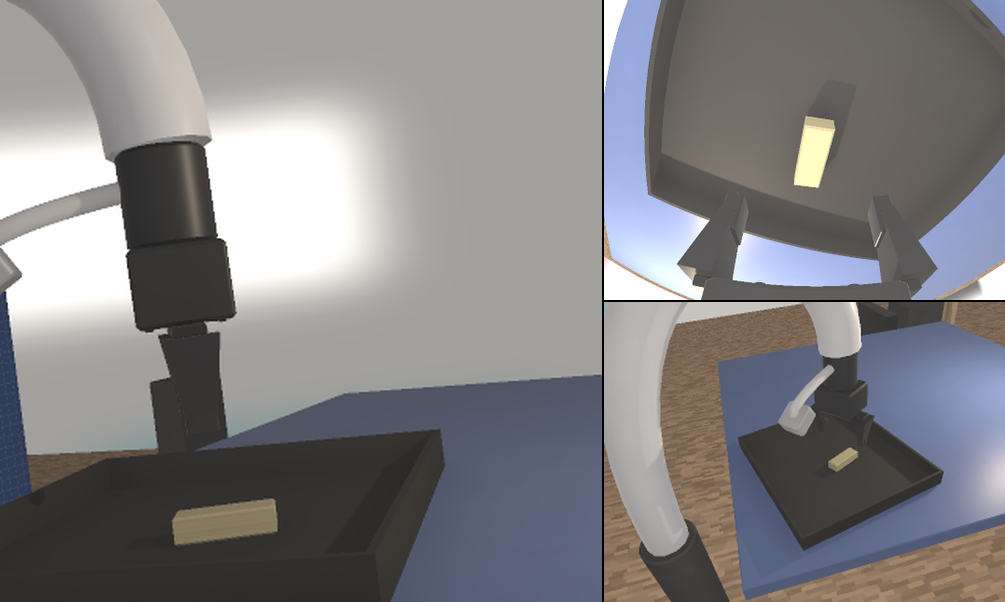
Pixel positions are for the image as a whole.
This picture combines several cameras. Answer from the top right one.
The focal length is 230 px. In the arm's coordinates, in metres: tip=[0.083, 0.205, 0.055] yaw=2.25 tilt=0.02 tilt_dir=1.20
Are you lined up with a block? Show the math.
Block: at (814, 151)
Where the gripper would land: (808, 152)
Gap right in the image ~ 0.003 m
Gap up in the image ~ 0.001 m
Image right, in the arm's axes = (cos(yaw), sin(yaw)) = (cos(2.25), sin(2.25)) = (-0.628, 0.778)
Image up, in the arm's axes = (-sin(yaw), cos(yaw)) = (-0.778, -0.628)
Move = gap right * image right + gap up * image up = 0.003 * (-0.628, 0.778) + 0.001 * (-0.778, -0.628) = (-0.003, 0.002) m
New position = tip + move = (0.083, 0.205) + (-0.003, 0.002) = (0.080, 0.207) m
Distance to move = sqrt((-0.003)**2 + 0.002**2) = 0.004 m
Lined up (within 0.02 m)? 0.004 < 0.02, so yes
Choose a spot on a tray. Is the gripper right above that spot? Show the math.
Tray: at (841, 63)
Where the gripper would land: (808, 152)
Gap right in the image ~ 0.021 m
Gap up in the image ~ 0.066 m
Image right, in the arm's axes = (cos(yaw), sin(yaw)) = (cos(2.25), sin(2.25)) = (-0.628, 0.778)
Image up, in the arm's axes = (-sin(yaw), cos(yaw)) = (-0.778, -0.628)
Move = gap right * image right + gap up * image up = 0.021 * (-0.628, 0.778) + 0.066 * (-0.778, -0.628) = (-0.065, -0.025) m
New position = tip + move = (0.083, 0.205) + (-0.065, -0.025) = (0.018, 0.180) m
Distance to move = sqrt((-0.065)**2 + (-0.025)**2) = 0.070 m
Lined up (within 0.02 m)? 0.070 >= 0.02, so no
